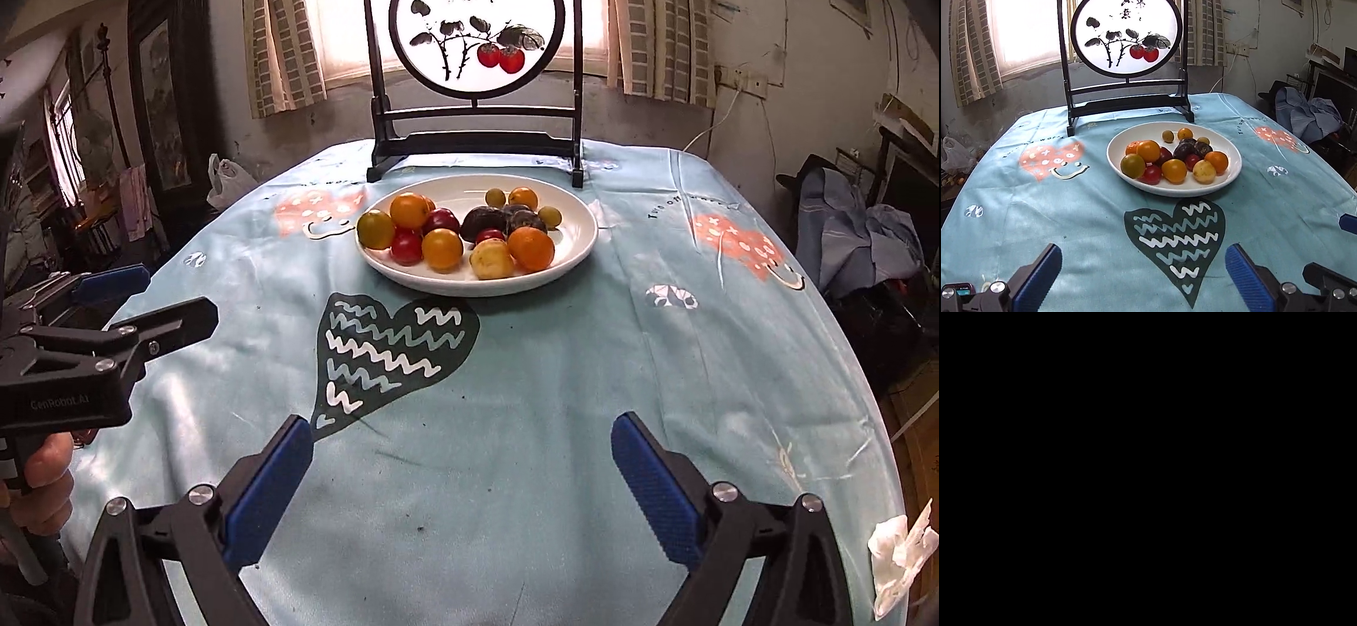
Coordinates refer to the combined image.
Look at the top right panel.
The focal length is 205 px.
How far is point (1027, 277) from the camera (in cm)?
7.5
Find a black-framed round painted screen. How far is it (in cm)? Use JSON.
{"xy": [1126, 36], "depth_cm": 44.2}
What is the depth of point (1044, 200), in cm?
32.1
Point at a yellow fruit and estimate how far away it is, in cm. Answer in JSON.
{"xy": [1204, 172], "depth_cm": 32.1}
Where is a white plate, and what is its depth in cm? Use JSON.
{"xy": [1234, 162], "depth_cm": 35.8}
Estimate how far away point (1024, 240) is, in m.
0.26
